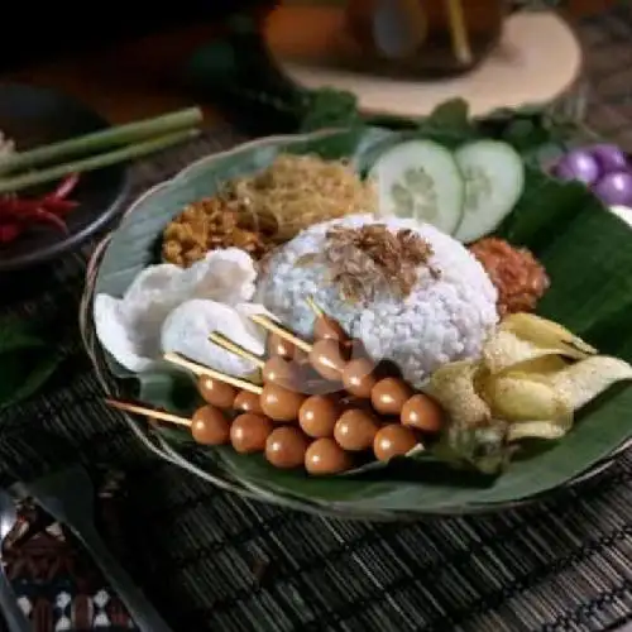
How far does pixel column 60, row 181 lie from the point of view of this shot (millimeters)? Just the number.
1199

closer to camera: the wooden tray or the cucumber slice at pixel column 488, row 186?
cucumber slice

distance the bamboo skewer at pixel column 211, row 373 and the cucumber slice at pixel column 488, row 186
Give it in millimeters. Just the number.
237

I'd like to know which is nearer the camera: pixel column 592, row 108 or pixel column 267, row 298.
pixel column 267, row 298

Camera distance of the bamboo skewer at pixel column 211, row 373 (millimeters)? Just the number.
1006

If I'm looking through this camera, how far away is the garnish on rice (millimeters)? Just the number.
1035

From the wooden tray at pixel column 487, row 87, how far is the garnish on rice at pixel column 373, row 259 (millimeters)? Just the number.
374

